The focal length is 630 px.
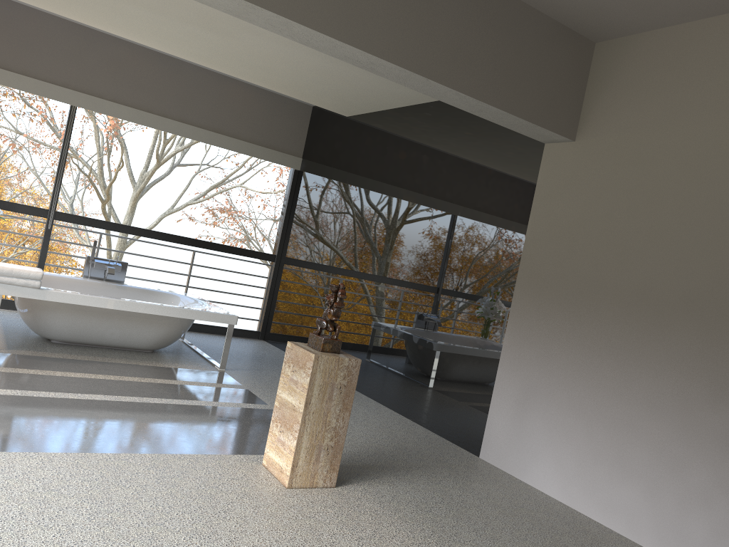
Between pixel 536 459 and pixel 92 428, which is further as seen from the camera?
pixel 536 459

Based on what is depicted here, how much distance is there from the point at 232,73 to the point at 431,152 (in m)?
2.19

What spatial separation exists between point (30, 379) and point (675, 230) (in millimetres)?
4130

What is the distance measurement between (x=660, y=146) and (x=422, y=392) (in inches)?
103

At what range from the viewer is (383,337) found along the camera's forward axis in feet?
19.0

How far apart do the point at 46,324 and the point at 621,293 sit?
441 centimetres

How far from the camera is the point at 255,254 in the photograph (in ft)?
25.5

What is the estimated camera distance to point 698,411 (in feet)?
10.9

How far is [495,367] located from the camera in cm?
458

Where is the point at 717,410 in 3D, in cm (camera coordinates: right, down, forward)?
(181, 74, 324)

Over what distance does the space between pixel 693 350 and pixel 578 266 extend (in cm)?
93

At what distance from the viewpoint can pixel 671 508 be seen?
132 inches

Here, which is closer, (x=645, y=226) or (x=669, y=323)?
(x=669, y=323)

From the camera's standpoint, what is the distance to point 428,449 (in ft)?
14.7

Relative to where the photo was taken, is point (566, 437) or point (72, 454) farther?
point (566, 437)

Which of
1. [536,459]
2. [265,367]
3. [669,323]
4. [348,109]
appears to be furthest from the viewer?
[348,109]

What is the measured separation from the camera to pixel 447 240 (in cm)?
527

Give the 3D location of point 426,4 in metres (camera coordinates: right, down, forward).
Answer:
(0.35, -1.48, 3.56)

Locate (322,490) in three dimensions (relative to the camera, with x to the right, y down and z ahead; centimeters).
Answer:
(-22, 116, 329)

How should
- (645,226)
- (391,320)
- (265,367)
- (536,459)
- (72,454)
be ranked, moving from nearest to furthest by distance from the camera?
(72,454) < (645,226) < (536,459) < (391,320) < (265,367)

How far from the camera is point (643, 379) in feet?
11.8

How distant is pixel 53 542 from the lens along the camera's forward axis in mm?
2252

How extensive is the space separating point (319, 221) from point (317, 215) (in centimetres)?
10
